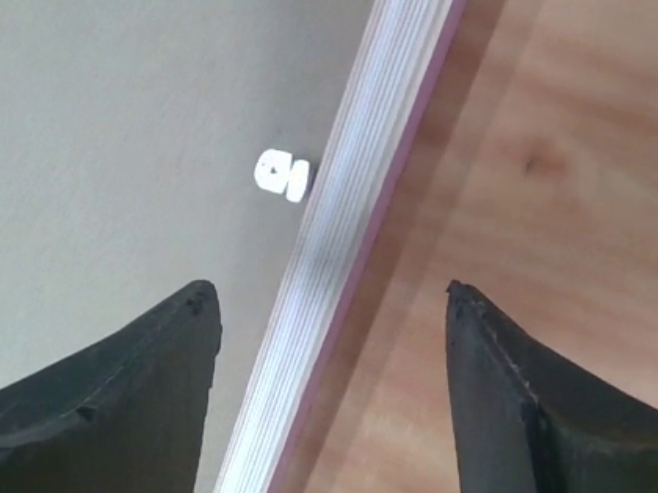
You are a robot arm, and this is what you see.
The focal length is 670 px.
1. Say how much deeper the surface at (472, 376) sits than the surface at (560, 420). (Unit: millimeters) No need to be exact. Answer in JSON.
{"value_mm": 34}
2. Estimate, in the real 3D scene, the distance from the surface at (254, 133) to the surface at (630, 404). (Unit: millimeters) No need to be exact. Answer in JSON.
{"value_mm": 117}
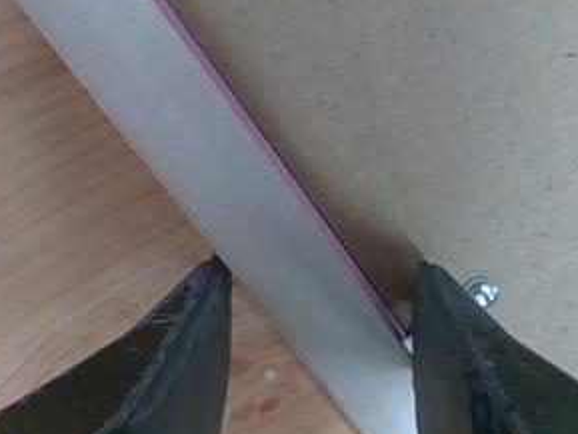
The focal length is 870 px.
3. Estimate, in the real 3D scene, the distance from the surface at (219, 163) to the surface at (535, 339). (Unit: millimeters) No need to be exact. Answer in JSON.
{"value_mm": 72}
